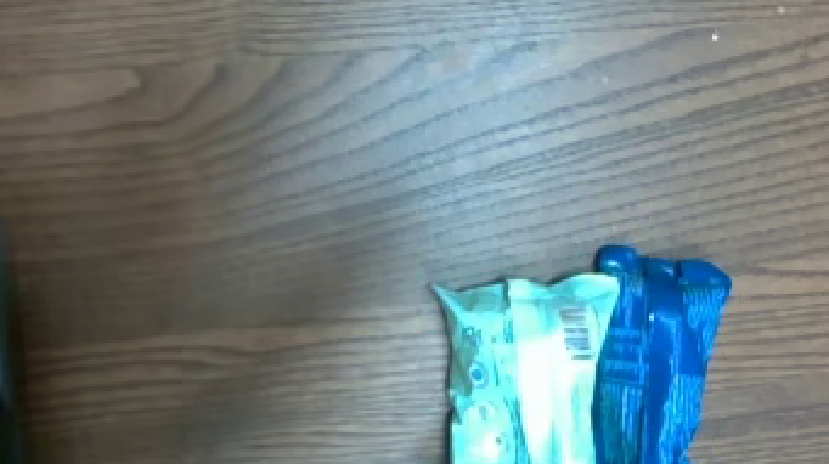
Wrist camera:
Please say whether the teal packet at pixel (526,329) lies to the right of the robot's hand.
yes
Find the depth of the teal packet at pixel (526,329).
approximately 35.3 cm
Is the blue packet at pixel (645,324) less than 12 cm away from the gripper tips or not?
no
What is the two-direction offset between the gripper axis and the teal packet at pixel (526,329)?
right: 4.8 cm, then down: 15.4 cm
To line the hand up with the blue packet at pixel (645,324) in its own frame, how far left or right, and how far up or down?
right: 10.3 cm, then down: 15.6 cm
